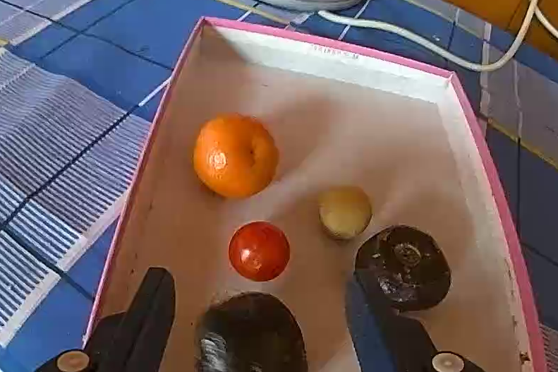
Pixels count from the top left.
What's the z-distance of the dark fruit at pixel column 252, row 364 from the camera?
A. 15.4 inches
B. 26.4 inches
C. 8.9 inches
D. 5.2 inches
D
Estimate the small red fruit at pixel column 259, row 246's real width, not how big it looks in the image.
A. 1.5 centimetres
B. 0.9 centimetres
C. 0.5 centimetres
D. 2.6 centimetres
D
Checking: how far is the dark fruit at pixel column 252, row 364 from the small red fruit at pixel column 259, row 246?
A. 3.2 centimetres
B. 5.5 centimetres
B
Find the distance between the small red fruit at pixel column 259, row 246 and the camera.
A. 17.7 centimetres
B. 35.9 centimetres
A
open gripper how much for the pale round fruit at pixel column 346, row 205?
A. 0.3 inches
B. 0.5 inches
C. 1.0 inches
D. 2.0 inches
C
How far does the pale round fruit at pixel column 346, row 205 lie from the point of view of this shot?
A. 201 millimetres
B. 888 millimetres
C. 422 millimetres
A
